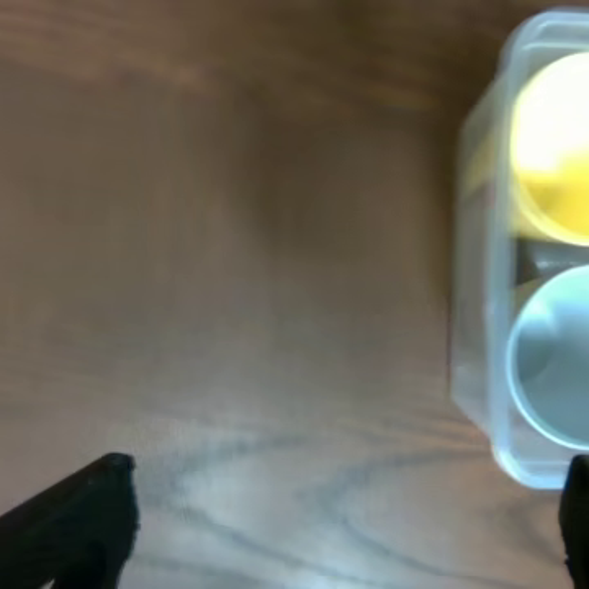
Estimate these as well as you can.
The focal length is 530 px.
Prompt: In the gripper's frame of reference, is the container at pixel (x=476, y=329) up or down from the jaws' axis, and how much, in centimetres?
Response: 4.0 down

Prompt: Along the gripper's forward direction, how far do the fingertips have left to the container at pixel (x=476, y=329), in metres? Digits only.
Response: 0.126

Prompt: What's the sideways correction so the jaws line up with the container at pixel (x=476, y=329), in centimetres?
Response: 5.8 to the right

